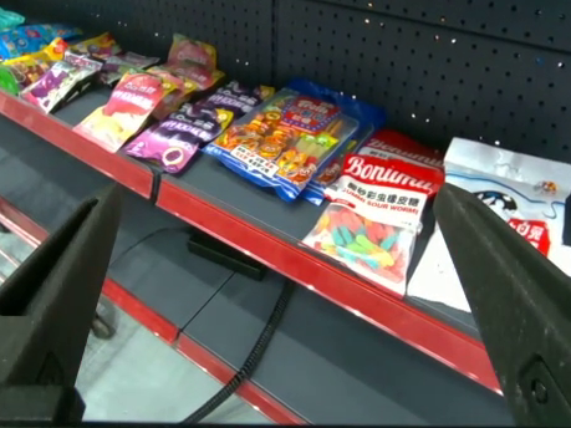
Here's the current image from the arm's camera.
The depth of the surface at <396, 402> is 79 cm.
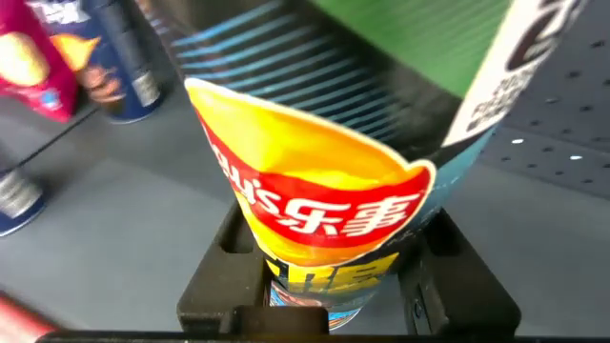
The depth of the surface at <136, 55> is 32 cm.
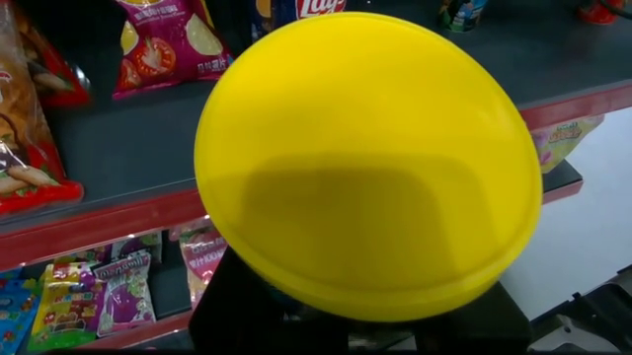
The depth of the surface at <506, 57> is 49 cm.
